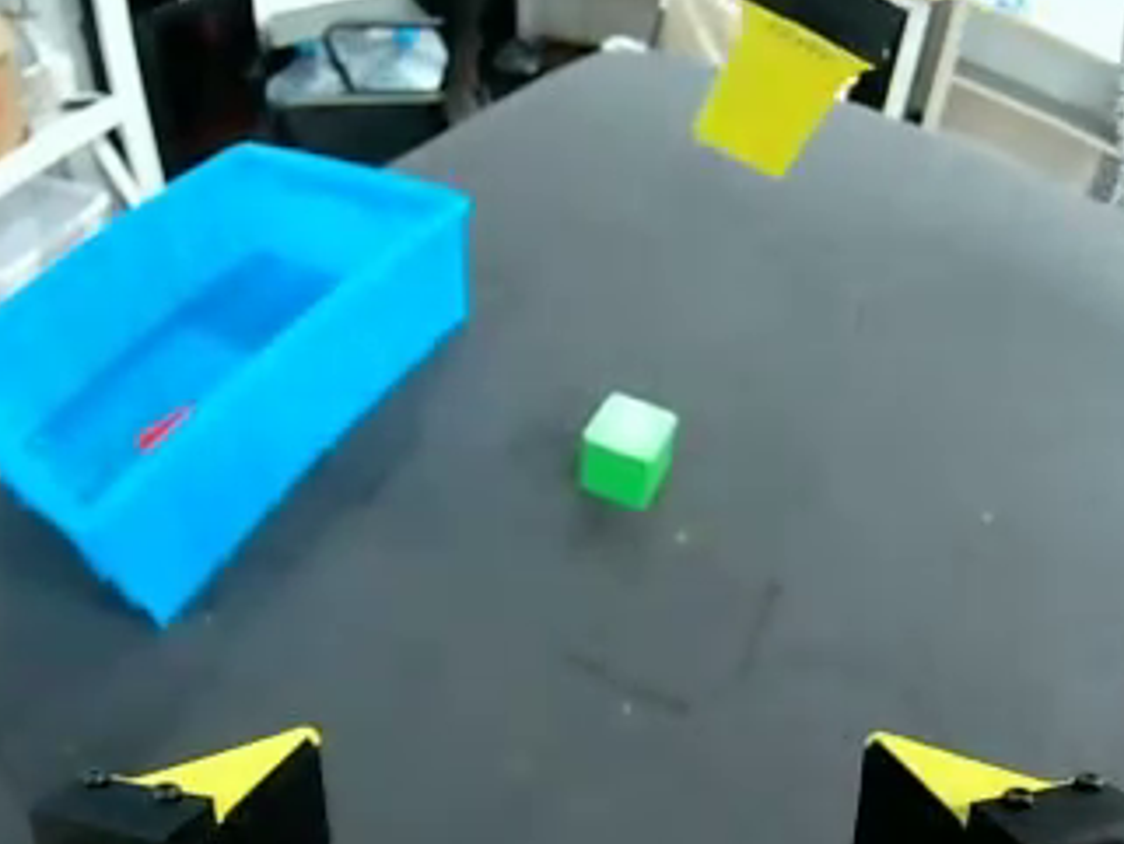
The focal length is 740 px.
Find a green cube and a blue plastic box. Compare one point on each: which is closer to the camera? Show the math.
Green cube: pixel (635, 436), depth ≈ 28.8 cm
Blue plastic box: pixel (152, 393), depth ≈ 32.4 cm
Depths: 28.8 < 32.4
Closer to the camera: green cube
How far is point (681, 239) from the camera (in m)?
0.448
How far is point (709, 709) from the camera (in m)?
0.245
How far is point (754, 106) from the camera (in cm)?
13.0
